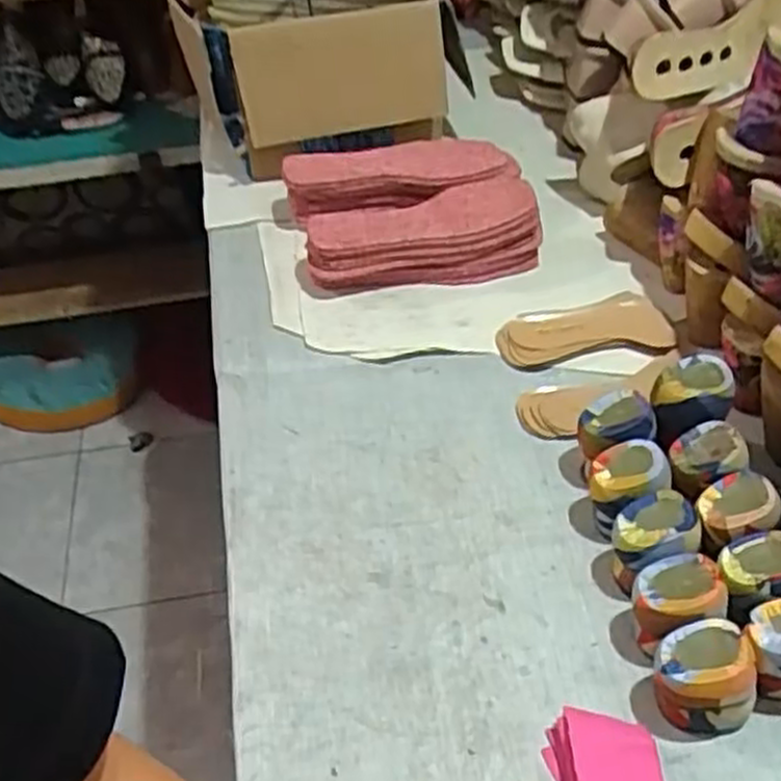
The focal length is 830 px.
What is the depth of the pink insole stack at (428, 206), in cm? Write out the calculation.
Opposite edges: (301, 227), (536, 199)
Real span ≈ 25.7 cm
Span in pixels = √((536 − 301)² + (227 − 199)²) = 237 px
Distance from the camera = focal length × real span ÷ span in pixels = 830 × 25.7 ÷ 237 = 90.0 cm
